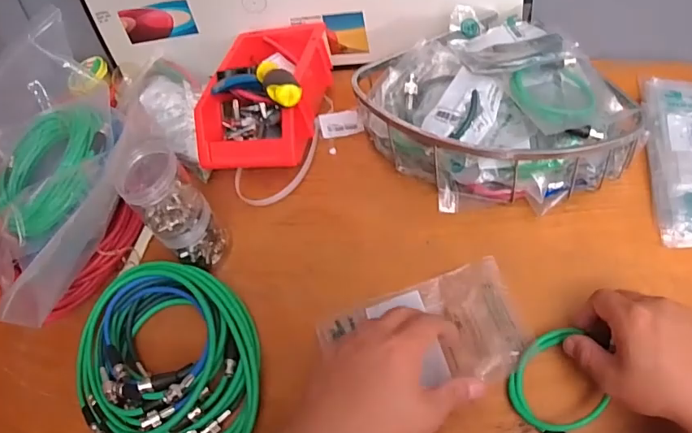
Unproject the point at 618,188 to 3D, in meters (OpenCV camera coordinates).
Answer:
(0.280, -0.025, 0.462)

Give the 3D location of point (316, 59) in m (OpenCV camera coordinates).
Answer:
(-0.039, -0.177, 0.555)

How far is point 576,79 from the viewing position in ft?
1.49

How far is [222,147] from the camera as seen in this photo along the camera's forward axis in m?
0.54

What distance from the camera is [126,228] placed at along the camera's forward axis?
530mm

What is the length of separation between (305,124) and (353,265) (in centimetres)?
16.0

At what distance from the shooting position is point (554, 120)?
404 millimetres

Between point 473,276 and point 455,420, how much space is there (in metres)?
0.13

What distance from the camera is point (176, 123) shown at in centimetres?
57.5

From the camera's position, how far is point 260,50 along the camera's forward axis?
0.61m

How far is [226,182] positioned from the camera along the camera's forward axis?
576 mm

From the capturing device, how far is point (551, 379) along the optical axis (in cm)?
37.4

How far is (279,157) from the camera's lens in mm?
510

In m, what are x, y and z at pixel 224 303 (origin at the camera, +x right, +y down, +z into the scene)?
(-0.117, 0.082, 0.460)
